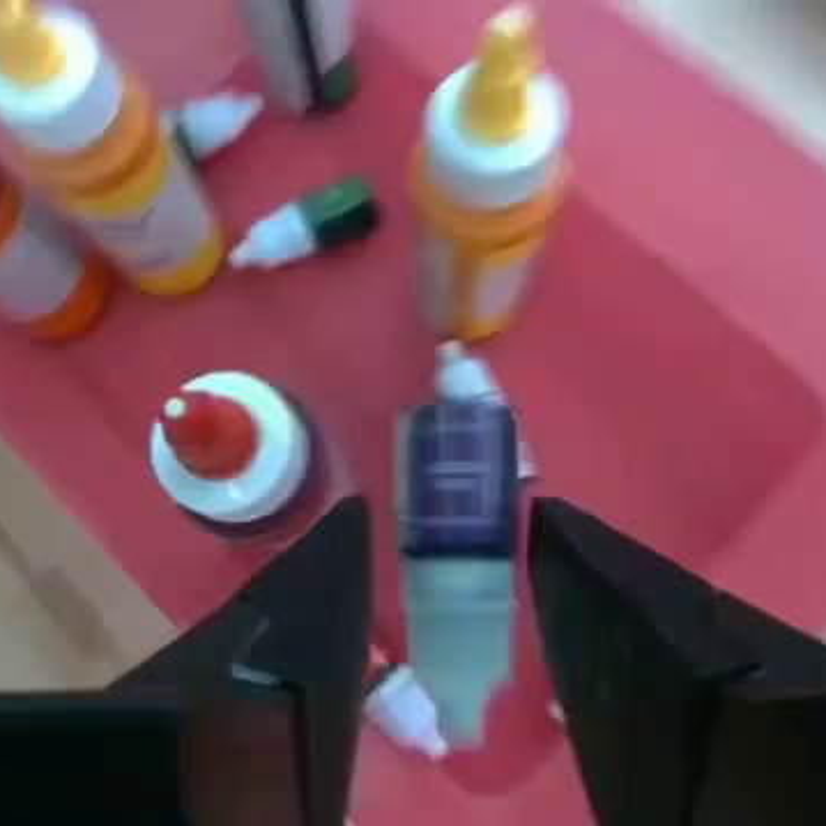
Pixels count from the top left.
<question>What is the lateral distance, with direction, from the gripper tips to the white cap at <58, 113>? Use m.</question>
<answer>Approximately 0.083 m to the left.</answer>
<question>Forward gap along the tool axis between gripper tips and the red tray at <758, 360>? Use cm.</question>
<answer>13.2 cm ahead.</answer>
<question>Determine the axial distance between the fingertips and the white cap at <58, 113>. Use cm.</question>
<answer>I'd say 7.7 cm.</answer>
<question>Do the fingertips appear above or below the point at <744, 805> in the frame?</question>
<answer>The fingertips appear above the point at <744, 805> in the frame.</answer>
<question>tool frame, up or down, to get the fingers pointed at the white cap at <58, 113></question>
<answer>The gripper should go up.</answer>
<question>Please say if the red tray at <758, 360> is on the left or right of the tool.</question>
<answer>Right, that's it.</answer>
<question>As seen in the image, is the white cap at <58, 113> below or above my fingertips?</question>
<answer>The white cap at <58, 113> appears above the fingertips in the image.</answer>
